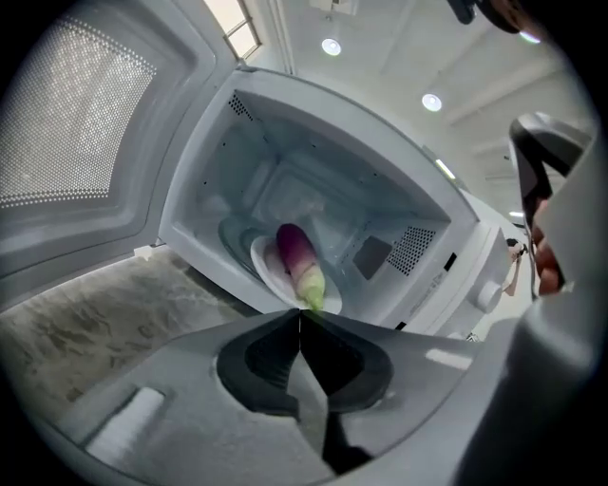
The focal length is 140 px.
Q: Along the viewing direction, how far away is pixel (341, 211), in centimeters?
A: 40.3
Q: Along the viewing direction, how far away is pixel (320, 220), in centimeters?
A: 41.6
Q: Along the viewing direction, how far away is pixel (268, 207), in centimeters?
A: 41.4
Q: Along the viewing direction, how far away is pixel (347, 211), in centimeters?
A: 40.0
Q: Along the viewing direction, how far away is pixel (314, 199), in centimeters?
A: 40.2
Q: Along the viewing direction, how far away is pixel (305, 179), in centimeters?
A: 38.6
